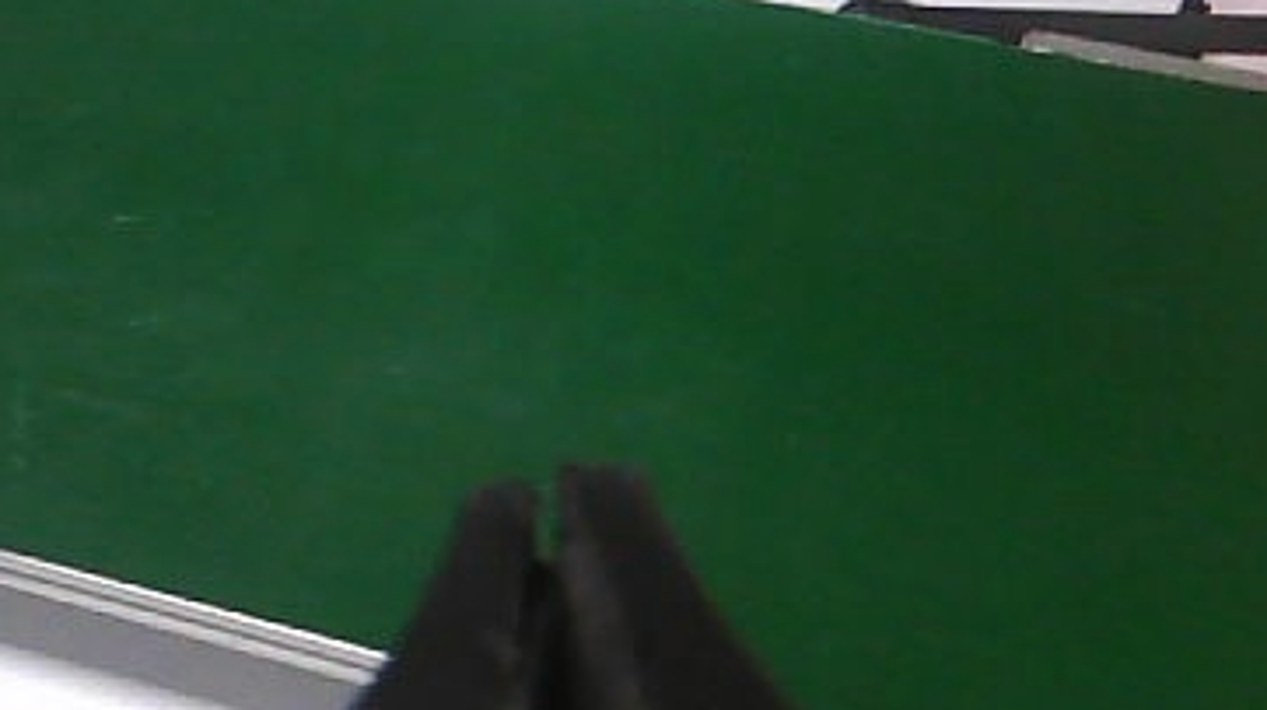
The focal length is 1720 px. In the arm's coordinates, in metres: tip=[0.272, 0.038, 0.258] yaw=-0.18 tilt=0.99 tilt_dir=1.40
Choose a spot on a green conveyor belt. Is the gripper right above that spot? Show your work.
Green conveyor belt: at (309, 253)
Going straight down, the gripper lands: below the image
Error right in the image ≈ -0.053 m
Error up in the image ≈ 0.133 m
Image right, in the arm's axes = (cos(yaw), sin(yaw)) = (cos(-0.18), sin(-0.18)) = (0.984, -0.179)
Image up, in the arm's axes = (-sin(yaw), cos(yaw)) = (0.179, 0.984)
Move = error right × image right + error up × image up = -0.053 × (0.984, -0.179) + 0.133 × (0.179, 0.984) = (-0.028, 0.140) m
New position = tip + move = (0.272, 0.038) + (-0.028, 0.140) = (0.244, 0.178) m
Length of the move = √((-0.028)² + 0.140²) = 0.143 m
Lined up (within 0.02 m)? 0.143 ≥ 0.02, so no
